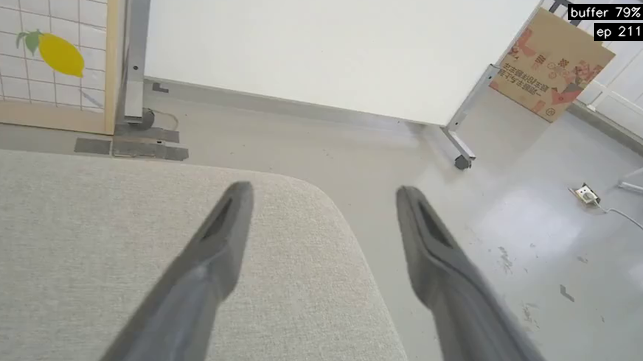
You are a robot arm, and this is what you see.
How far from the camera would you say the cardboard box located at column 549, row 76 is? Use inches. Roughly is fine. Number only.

77

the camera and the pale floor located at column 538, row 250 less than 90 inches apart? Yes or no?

Yes

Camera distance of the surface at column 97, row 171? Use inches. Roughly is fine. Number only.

14

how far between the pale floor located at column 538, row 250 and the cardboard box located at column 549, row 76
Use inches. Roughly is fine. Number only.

50

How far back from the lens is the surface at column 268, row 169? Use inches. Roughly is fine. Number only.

40

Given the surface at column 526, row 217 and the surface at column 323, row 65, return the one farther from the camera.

surface at column 526, row 217

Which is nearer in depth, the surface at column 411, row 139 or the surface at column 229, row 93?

surface at column 229, row 93

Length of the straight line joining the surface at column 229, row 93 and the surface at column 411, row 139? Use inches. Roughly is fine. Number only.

28

